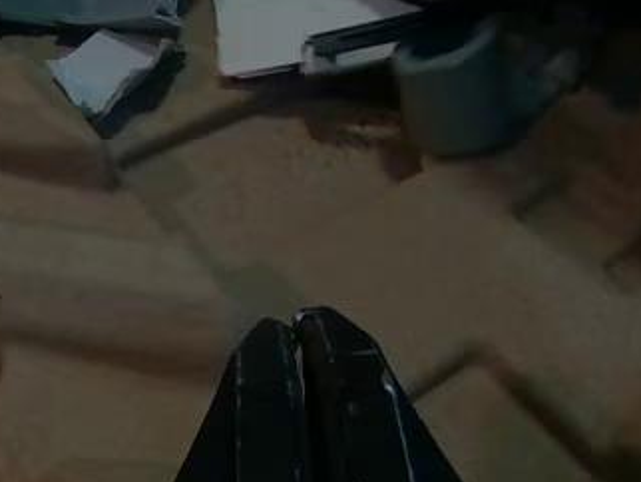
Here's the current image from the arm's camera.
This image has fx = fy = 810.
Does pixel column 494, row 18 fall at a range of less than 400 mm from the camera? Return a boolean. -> True
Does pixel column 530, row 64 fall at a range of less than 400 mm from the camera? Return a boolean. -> True
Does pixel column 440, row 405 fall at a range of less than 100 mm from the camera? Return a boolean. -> False
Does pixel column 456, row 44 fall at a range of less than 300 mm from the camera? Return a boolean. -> True
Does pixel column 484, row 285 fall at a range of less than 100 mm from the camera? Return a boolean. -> False
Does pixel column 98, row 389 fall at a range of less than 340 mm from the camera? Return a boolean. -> True
